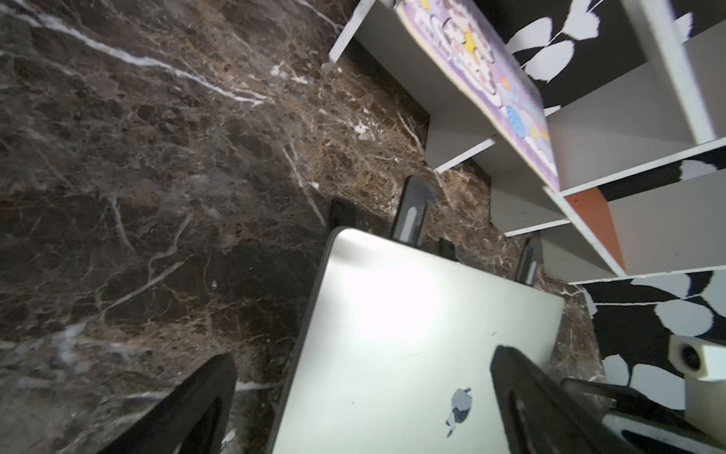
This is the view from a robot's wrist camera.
Input: Are my fingertips within 10 cm of the laptop lid located at [393, 333]?
(A) Yes
(B) No
Output: A
